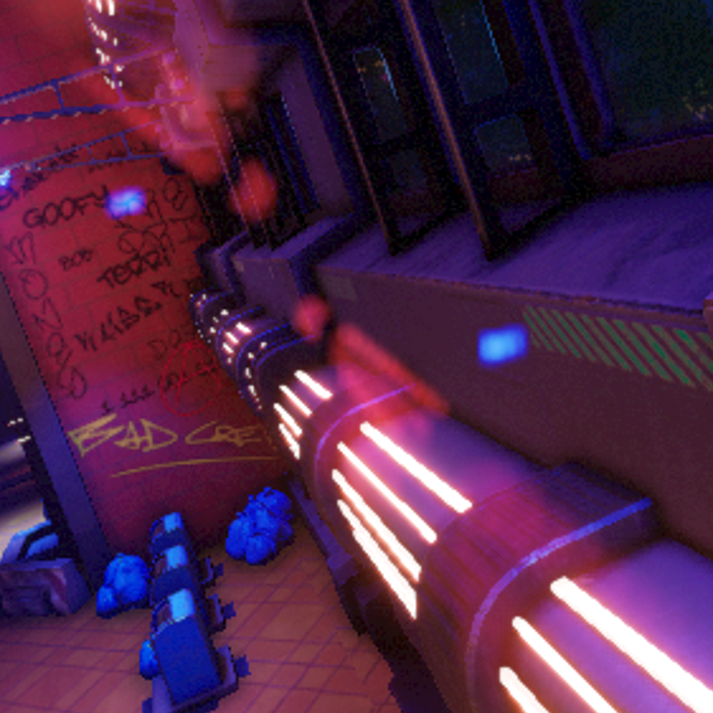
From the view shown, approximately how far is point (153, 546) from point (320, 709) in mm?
4948

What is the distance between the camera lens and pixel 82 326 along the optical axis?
14691 mm

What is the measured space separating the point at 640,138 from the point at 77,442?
1388cm

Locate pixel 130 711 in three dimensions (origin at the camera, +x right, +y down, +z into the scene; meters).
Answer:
(-3.11, 4.75, 11.41)

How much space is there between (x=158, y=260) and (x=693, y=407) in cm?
1388

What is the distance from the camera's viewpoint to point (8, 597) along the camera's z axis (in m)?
15.8

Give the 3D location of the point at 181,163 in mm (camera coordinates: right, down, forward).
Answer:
(-3126, -3447, 13876)

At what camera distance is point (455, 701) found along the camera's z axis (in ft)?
7.86

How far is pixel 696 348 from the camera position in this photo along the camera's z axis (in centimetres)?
180

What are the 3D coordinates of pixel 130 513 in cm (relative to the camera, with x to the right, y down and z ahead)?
(-430, 289, 1542)

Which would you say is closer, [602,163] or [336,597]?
[602,163]

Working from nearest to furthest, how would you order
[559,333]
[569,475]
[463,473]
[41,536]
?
[559,333] < [569,475] < [463,473] < [41,536]

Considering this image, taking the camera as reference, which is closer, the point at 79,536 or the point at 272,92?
the point at 272,92

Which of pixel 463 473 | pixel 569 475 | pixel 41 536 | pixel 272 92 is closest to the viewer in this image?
pixel 569 475

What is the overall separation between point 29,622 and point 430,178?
14.2 m

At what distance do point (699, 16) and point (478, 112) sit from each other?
29.9 inches

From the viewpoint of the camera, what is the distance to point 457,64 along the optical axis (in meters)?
3.85

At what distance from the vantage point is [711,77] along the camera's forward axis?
2407mm

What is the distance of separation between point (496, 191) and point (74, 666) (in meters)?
12.2

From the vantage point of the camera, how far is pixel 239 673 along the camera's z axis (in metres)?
11.5

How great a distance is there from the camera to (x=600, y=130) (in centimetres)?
289

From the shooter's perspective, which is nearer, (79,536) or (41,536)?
(79,536)

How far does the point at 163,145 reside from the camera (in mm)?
12433
